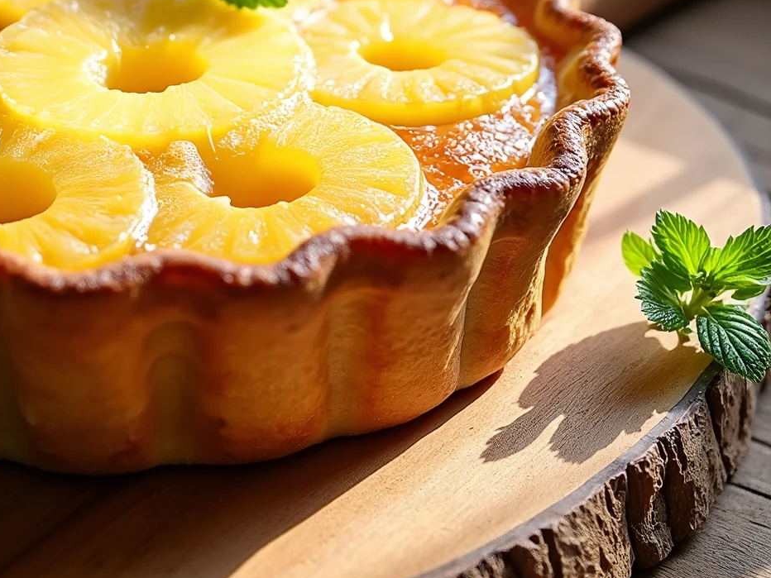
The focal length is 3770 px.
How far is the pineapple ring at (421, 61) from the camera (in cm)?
100.8
